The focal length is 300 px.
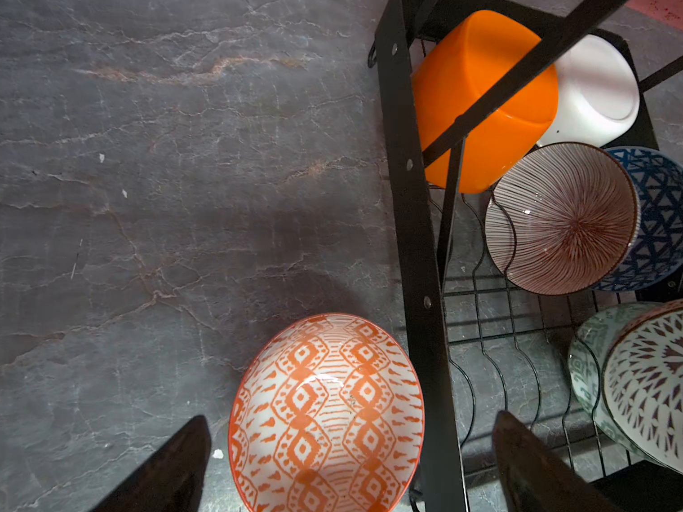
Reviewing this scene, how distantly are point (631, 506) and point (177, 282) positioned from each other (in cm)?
37.4

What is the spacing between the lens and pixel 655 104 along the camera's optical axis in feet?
1.422

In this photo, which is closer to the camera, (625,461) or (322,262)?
(322,262)

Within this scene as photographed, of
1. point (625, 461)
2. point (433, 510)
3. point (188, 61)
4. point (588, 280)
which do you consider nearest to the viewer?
point (433, 510)

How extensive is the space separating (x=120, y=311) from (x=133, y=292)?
0.013m

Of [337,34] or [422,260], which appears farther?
[337,34]

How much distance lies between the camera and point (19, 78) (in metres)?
0.218

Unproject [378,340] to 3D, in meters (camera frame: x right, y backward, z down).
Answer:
(0.024, -0.200, 0.053)

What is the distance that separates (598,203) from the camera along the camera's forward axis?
0.242m

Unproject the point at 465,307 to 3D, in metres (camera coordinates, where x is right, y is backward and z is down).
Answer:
(0.115, -0.277, 0.045)

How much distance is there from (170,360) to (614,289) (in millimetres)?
353

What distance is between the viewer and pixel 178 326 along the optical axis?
21.3cm

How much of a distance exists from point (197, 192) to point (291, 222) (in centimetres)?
7.3

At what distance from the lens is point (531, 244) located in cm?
27.8

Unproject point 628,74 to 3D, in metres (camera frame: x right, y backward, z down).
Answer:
(0.285, -0.291, -0.168)

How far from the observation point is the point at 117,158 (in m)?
0.224

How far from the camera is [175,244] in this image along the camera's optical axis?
223 mm

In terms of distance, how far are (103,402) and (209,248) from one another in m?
0.110

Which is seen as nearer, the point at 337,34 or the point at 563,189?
the point at 563,189

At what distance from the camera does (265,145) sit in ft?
0.843

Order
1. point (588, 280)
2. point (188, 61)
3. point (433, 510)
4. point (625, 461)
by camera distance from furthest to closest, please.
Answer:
1. point (625, 461)
2. point (188, 61)
3. point (588, 280)
4. point (433, 510)

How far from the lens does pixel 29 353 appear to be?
0.189m

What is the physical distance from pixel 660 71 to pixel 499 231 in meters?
0.219
